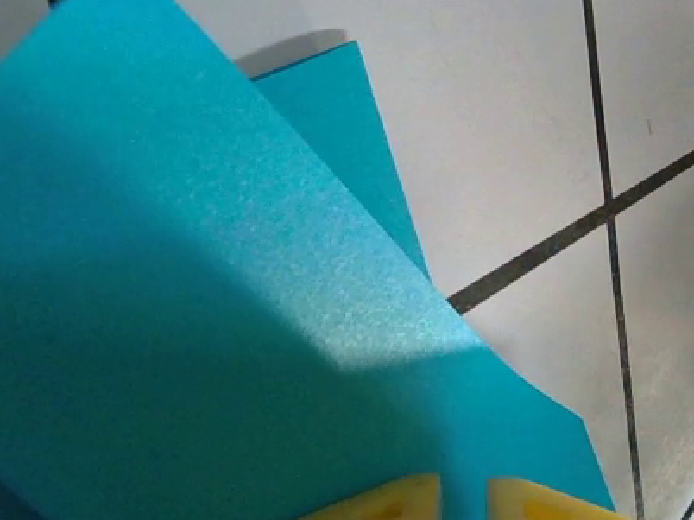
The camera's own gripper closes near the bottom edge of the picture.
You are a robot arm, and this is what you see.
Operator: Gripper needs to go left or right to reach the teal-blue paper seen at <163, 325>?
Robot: Left.
